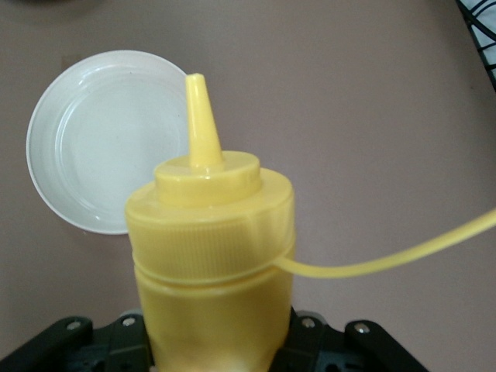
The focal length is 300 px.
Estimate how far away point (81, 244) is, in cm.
32.6
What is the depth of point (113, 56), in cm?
32.8
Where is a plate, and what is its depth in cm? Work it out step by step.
Pixel: (109, 119)
Endpoints: (50, 207), (164, 59)
Apparent span = √((164 − 50)² + (207 − 59)²) = 187 px
True span ≈ 19.6 cm
Depth = focal length × true span ÷ apparent span = 300 × 19.6 ÷ 187 = 31.4 cm
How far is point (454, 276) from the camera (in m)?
0.31
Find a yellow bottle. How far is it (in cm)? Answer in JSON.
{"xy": [211, 226], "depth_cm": 8.2}
